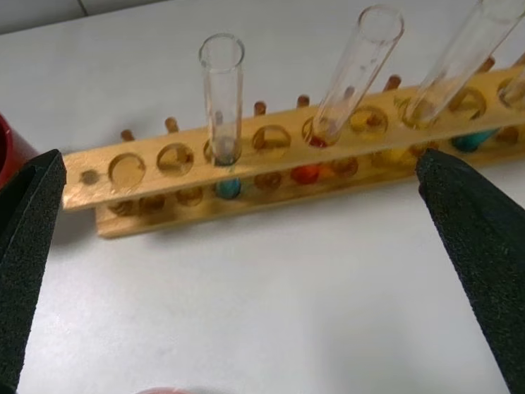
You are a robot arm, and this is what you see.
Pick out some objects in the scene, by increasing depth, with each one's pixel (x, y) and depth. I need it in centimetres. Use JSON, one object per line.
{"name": "glass test tube", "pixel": [379, 28], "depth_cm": 18.2}
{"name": "glass test tube", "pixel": [221, 55], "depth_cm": 18.8}

